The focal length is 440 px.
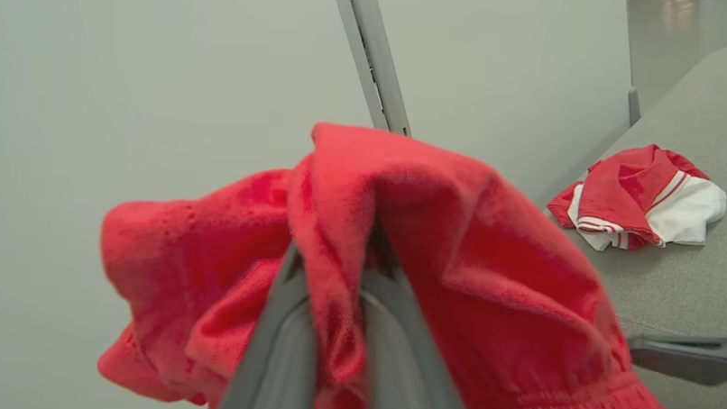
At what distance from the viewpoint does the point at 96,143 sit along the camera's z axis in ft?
1.780

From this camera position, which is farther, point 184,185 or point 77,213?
point 184,185

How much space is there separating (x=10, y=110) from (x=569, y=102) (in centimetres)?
120.7

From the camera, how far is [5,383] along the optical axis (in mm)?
520

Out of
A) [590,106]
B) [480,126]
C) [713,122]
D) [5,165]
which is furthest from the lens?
[590,106]

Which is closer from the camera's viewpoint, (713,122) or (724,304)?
(724,304)

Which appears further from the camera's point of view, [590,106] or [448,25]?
[590,106]

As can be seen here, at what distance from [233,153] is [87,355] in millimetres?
362

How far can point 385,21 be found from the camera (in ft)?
2.630

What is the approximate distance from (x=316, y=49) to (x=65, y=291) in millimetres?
522

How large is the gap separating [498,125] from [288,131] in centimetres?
54.0

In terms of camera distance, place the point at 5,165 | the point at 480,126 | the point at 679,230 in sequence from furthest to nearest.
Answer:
1. the point at 480,126
2. the point at 679,230
3. the point at 5,165

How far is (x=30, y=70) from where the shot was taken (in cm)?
48.2

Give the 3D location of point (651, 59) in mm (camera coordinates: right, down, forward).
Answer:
(1713, -860, 2721)

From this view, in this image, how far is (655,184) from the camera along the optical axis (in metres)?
0.586

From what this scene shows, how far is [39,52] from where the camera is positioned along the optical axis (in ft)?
1.589

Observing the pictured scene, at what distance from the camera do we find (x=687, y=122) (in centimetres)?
84.6

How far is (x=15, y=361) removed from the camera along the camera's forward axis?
52.4 centimetres

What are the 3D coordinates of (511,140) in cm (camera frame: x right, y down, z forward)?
(35.4, -15.3, 108.2)

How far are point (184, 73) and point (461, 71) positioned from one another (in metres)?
0.573

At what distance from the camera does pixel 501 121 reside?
3.423ft

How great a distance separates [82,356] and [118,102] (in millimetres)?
360

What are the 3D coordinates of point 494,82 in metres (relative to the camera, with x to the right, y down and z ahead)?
(0.291, -0.271, 1.006)
